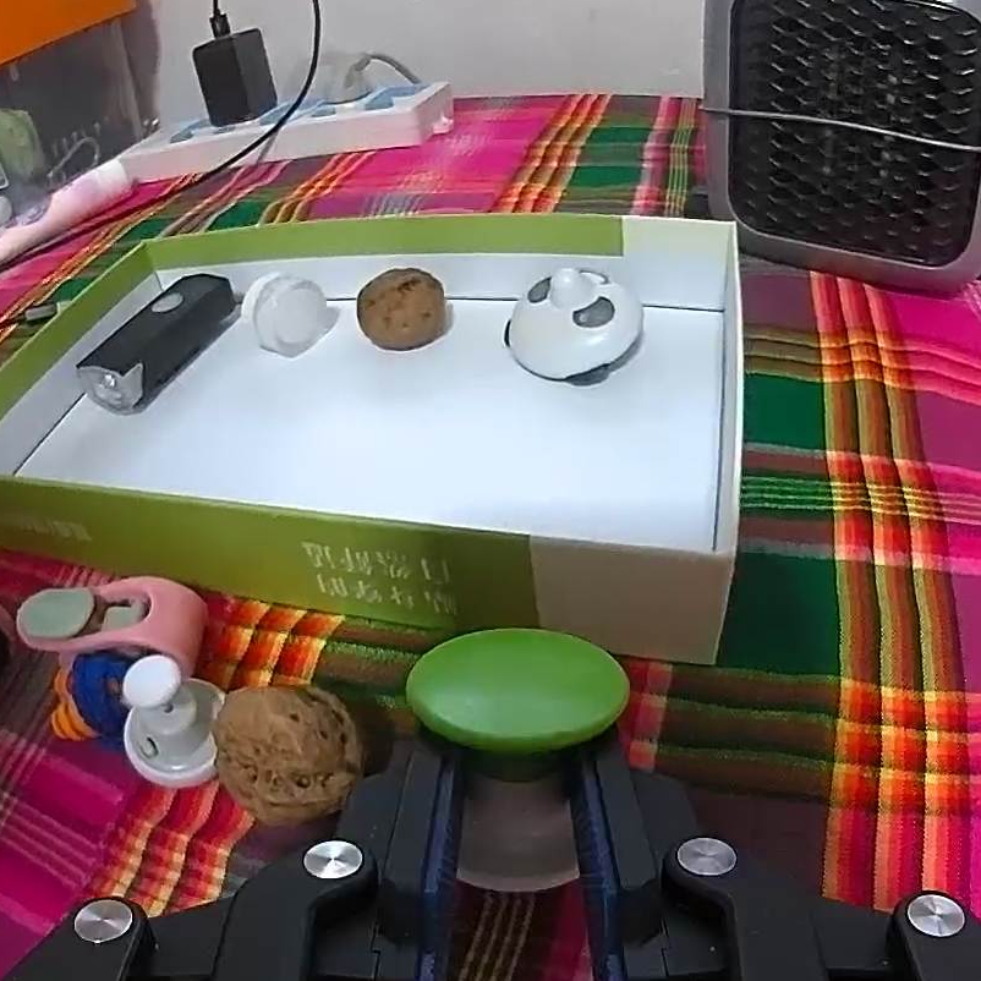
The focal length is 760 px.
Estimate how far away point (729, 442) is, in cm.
16.0
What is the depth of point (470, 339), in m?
0.25
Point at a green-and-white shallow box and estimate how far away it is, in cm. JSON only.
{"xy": [448, 491], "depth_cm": 20.1}
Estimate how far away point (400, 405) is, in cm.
23.0
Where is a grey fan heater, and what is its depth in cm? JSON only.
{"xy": [862, 60], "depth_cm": 19.7}
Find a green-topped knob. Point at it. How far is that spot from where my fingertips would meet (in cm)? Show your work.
Where the fingertips would meet: pixel (514, 732), depth ≈ 12.9 cm
Green-topped knob: pixel (515, 689), depth ≈ 10.8 cm
Forward = object depth - fingertip depth = 10.8 - 12.9 = -2.1 cm
Right of the fingertips ≈ 0.0 cm
Down from the fingertips ≈ -1.3 cm
Straight-line distance = √(forward² + right² + down²) = √((-2.1)² + 0.0² + (-1.3)²) = 2.5 cm
